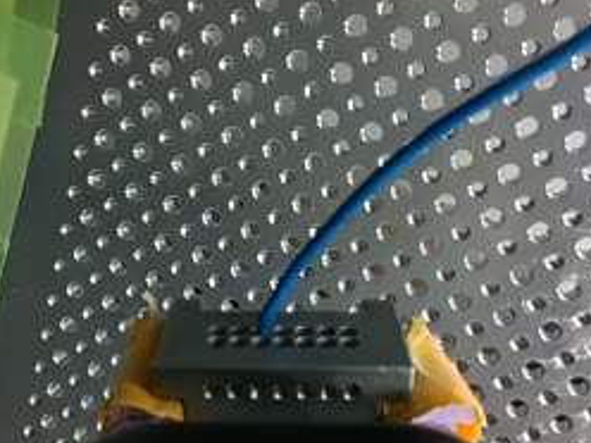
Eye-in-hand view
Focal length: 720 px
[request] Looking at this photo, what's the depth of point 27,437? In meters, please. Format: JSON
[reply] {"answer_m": 0.390}
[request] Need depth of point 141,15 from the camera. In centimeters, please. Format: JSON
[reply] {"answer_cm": 32.2}
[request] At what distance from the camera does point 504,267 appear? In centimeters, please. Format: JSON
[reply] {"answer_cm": 31.5}
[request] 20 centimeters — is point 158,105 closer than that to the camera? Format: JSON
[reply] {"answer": false}
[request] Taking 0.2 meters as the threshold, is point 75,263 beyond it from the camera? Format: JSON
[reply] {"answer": true}
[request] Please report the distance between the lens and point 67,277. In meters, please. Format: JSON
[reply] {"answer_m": 0.361}
